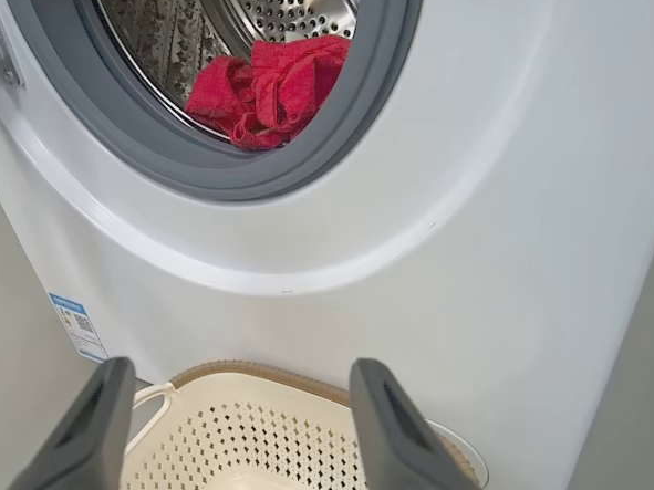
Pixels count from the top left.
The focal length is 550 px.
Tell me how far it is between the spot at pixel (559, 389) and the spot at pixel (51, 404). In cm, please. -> around 64.5 centimetres
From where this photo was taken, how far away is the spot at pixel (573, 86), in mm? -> around 301 millimetres
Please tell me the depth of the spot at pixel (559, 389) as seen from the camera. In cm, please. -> around 39.7 centimetres
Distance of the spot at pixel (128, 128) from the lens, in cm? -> around 49.6 centimetres
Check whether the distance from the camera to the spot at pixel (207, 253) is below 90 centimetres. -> yes
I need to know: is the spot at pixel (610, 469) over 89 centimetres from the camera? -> no
